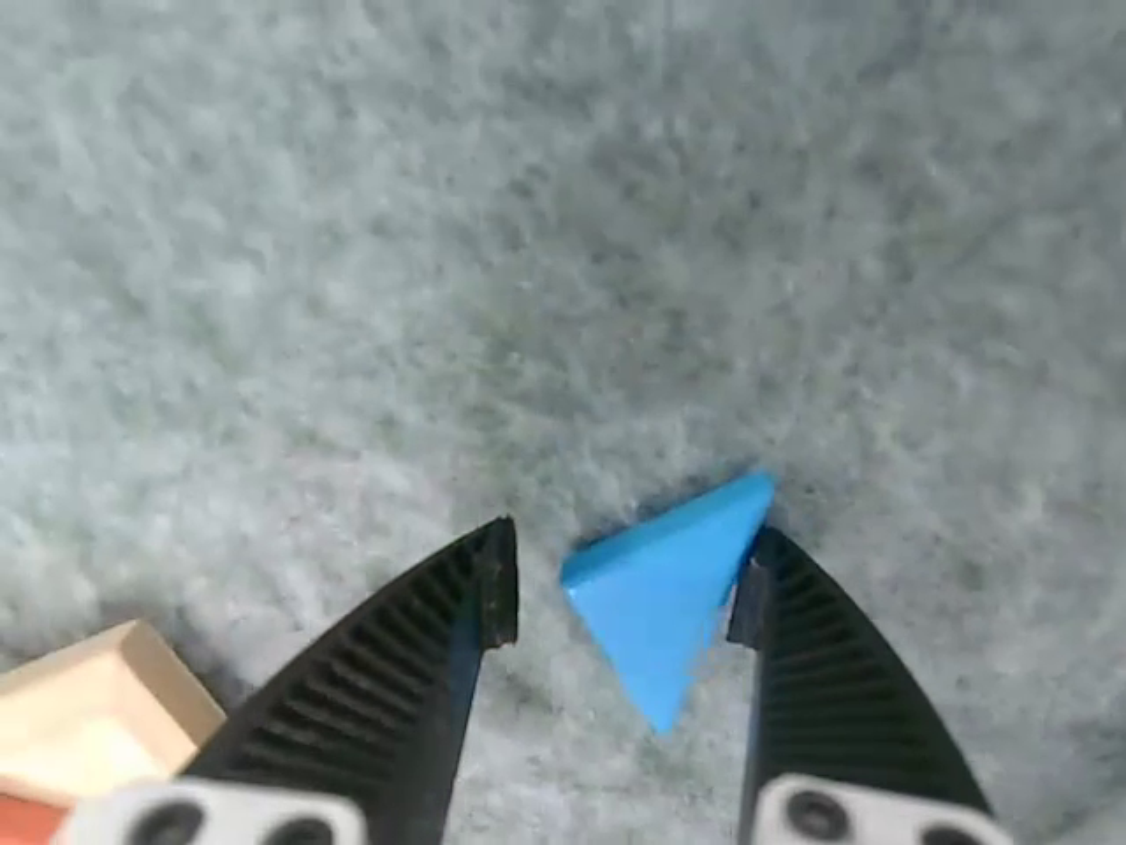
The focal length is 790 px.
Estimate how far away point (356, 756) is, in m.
0.08
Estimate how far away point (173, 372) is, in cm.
11.7
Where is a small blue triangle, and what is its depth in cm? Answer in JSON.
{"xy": [671, 590], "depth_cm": 11.9}
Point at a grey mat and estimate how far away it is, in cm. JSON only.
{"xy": [264, 210], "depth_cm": 10.8}
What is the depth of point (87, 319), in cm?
11.5
